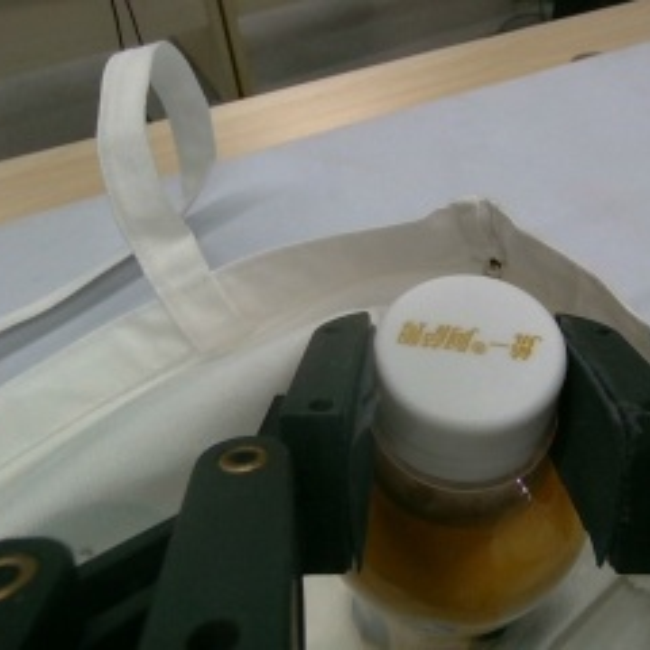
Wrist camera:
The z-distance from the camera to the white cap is 4 inches.
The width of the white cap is 1 inch.
